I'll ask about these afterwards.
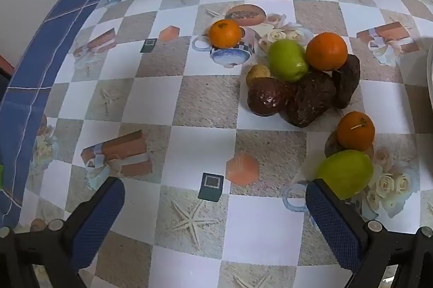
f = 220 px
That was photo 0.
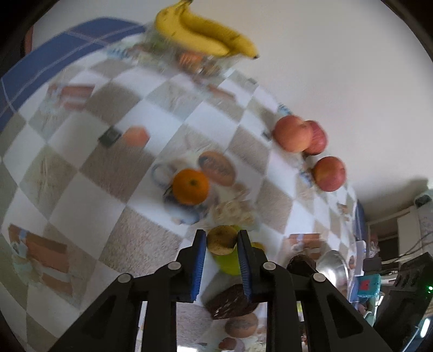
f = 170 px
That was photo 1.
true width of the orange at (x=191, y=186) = 0.038 m
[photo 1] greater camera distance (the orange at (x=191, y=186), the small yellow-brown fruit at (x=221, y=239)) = The orange
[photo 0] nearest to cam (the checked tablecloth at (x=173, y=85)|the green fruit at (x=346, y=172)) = The green fruit
